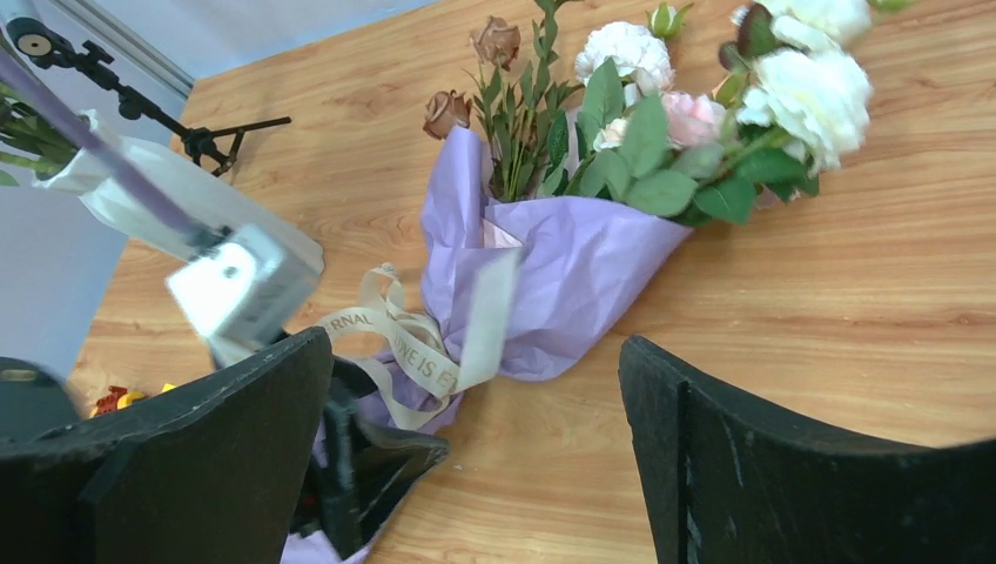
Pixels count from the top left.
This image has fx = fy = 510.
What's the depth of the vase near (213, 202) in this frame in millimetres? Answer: 435mm from the camera.
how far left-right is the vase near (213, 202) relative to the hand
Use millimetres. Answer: 238mm to the left or so.
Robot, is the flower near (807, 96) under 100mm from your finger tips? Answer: No.
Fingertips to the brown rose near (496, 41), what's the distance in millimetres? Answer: 429mm away.
